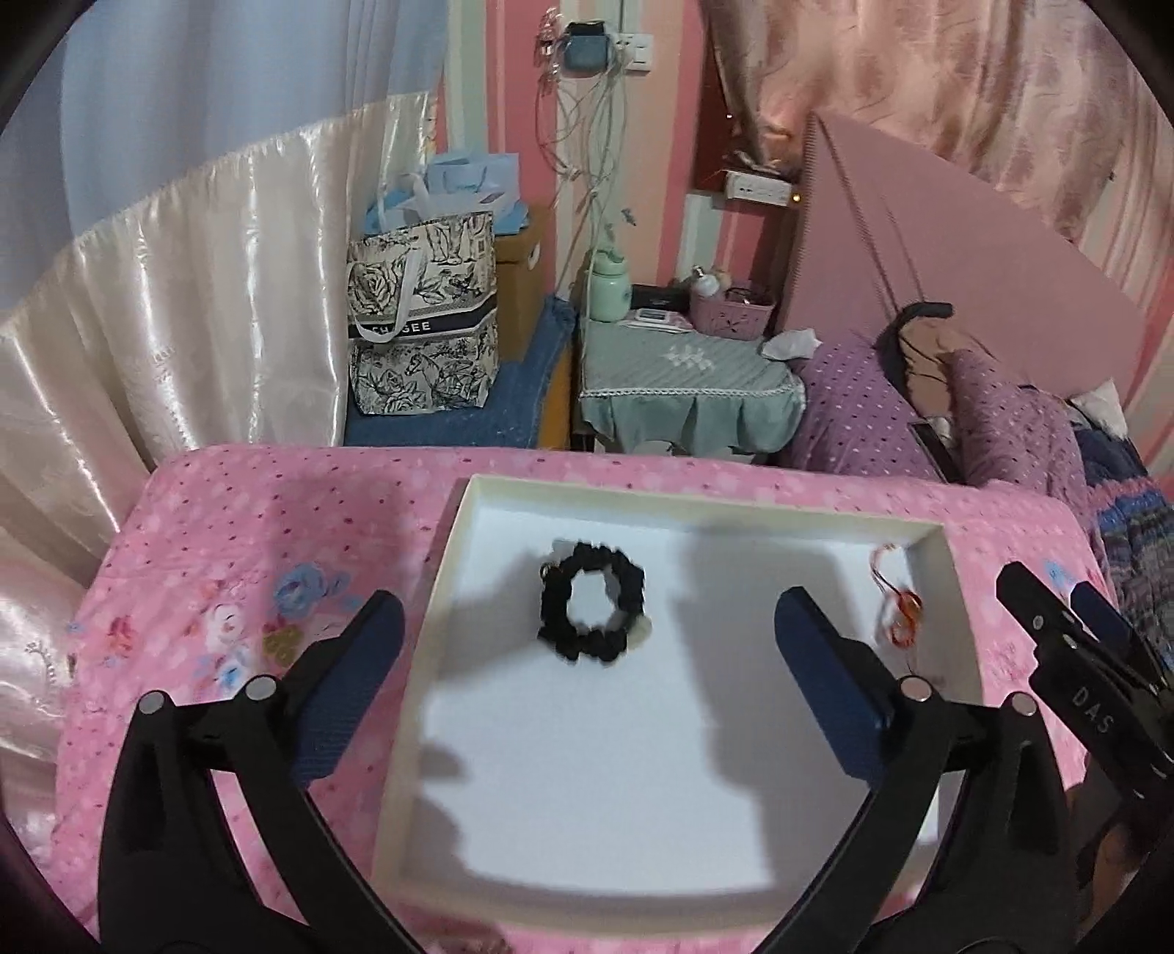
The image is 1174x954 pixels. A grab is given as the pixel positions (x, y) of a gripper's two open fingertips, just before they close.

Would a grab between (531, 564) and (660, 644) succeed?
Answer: No

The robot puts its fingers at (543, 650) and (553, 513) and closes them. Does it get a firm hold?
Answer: No

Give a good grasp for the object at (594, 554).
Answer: [[519, 593], [665, 616]]

